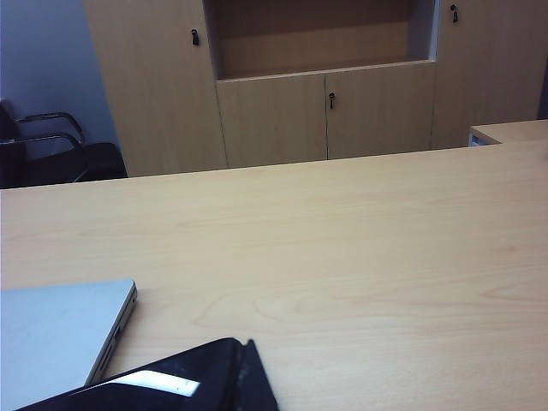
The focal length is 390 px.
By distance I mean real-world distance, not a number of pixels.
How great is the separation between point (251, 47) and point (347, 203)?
1.80m

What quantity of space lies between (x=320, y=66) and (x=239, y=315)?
1.90m

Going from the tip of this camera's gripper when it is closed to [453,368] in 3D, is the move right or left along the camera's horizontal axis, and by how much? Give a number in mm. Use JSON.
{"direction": "right", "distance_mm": 137}

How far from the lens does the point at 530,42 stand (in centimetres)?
173.7

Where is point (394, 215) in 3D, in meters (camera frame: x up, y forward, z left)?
(-0.015, 0.511, -0.151)

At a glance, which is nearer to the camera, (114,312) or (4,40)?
(114,312)

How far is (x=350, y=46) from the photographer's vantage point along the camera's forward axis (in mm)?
2132

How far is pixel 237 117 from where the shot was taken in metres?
1.85

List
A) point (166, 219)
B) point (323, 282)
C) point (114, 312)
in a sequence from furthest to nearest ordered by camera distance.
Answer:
point (166, 219), point (323, 282), point (114, 312)

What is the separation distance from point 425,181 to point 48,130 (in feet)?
7.74

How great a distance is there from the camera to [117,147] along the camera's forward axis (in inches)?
90.96

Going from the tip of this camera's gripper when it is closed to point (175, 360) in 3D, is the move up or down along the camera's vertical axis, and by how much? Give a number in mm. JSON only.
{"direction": "down", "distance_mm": 83}

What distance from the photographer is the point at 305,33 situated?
2099 millimetres

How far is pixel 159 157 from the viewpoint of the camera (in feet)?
6.30

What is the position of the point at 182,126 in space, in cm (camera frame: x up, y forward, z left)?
(37.2, 185.9, 45.9)

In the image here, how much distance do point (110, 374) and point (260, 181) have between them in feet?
1.33

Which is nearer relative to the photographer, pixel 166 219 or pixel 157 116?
pixel 166 219

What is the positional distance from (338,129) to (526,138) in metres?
0.87

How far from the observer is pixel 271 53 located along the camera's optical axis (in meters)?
2.14

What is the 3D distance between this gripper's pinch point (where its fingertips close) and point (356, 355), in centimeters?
23.6

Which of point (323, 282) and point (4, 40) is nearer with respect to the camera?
point (323, 282)

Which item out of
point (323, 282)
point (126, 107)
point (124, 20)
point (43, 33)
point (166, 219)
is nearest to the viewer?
point (323, 282)

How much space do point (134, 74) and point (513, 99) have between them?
1.76m

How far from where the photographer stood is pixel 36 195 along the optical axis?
701 millimetres

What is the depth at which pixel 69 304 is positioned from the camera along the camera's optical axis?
0.36 m

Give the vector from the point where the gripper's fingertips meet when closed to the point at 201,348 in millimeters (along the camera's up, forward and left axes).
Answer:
(-77, 213, 52)

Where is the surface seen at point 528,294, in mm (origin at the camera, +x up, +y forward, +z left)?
(-81, 352, -225)
